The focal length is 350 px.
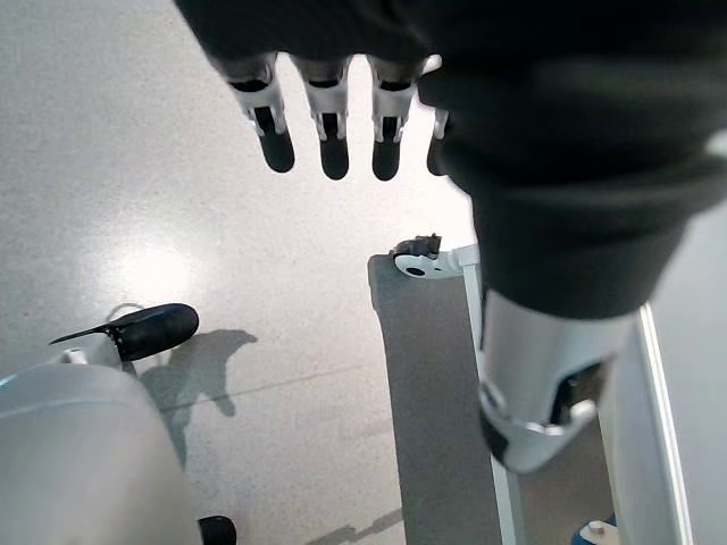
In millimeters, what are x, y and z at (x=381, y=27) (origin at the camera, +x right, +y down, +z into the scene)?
(2, -52, 70)

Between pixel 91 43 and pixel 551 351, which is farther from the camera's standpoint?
pixel 91 43

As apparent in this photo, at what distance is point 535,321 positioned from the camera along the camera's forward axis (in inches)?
3.21

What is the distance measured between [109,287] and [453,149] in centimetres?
67.4

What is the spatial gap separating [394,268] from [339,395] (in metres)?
0.312

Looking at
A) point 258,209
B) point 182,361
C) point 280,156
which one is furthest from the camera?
point 258,209

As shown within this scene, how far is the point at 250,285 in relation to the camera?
26.48 inches

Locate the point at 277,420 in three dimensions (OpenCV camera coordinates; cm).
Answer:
(-17.3, 23.6, 65.7)

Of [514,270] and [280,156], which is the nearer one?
[514,270]

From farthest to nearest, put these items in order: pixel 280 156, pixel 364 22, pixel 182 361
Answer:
pixel 182 361 > pixel 280 156 > pixel 364 22

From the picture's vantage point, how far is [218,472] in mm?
603

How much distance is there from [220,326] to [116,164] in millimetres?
328

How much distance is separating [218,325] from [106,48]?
535mm

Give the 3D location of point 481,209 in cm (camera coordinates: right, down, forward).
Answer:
(2.2, -1.7, 7.3)

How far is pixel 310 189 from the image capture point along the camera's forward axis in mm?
759

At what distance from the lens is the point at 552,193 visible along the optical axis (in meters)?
0.062

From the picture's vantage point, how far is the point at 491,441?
0.122 metres

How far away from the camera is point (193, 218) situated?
649mm

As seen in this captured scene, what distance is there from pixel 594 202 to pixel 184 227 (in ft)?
2.284

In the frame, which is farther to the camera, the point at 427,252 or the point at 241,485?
the point at 427,252

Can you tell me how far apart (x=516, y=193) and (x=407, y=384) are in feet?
2.560

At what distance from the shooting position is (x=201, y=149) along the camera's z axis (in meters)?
0.674

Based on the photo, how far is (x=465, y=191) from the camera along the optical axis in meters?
0.074
